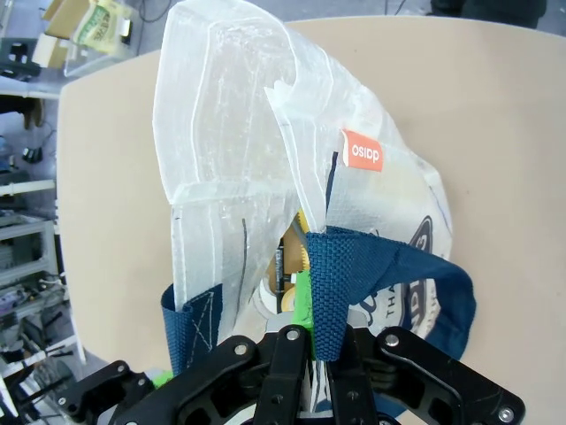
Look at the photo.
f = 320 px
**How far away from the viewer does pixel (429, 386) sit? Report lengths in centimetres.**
The camera is 8.4 cm from pixel (429, 386).

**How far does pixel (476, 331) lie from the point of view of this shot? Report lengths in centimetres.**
Close to 31.9 cm.

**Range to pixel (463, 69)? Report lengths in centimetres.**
I'd estimate 30.7 cm.

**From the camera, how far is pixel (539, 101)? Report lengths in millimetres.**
The depth is 268 mm.

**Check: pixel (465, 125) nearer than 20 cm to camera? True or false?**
False.

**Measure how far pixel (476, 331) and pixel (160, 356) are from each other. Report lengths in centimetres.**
~50.0 cm

